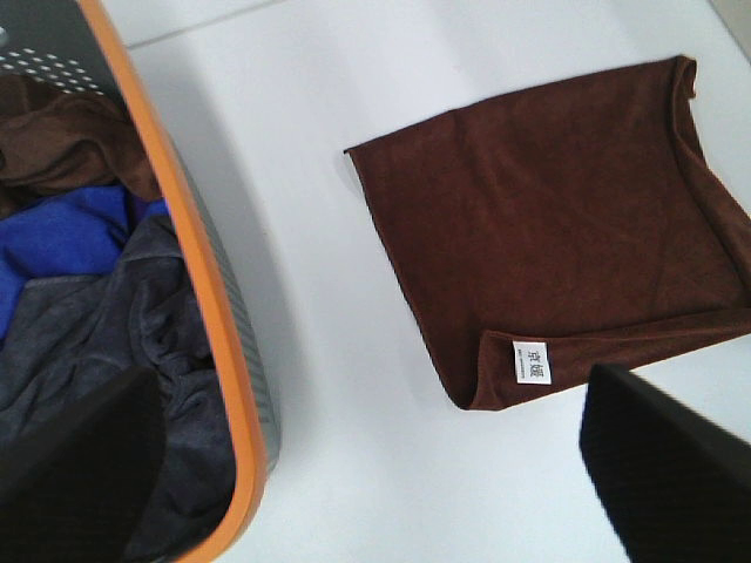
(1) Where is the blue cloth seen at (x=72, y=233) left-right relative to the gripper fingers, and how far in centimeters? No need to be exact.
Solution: 21cm to the left
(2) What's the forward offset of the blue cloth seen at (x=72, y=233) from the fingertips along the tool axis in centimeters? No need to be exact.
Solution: approximately 30cm
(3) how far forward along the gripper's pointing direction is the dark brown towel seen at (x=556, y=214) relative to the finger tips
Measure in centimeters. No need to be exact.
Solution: approximately 38cm
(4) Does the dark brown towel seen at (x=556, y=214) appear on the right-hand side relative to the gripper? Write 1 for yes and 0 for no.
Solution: 1
